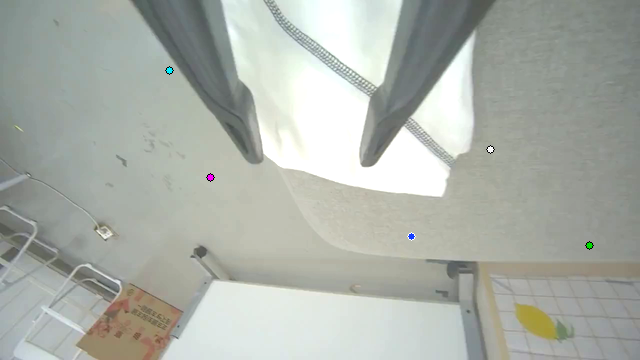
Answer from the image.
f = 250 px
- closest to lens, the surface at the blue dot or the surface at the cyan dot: the surface at the blue dot
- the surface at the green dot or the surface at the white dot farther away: the surface at the green dot
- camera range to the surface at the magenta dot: 88 centimetres
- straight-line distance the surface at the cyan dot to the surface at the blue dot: 72 centimetres
